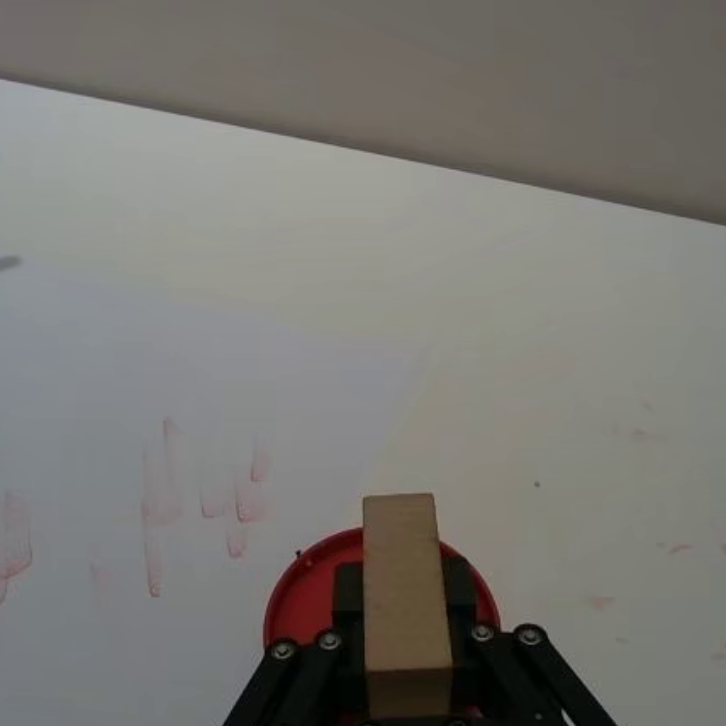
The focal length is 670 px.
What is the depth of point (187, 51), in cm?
42.3
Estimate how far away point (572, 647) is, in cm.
18.9
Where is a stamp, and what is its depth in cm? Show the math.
Location: (404, 584)
Opposite edges: (364, 607), (447, 604)
Size in pixels = √((447 - 364)² + (607 - 604)²) = 83 px
Real size ≈ 1.8 cm
Distance = focal length × real size / size in pixels = 670 × 1.8 / 83 = 14.5 cm
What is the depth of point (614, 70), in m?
0.343
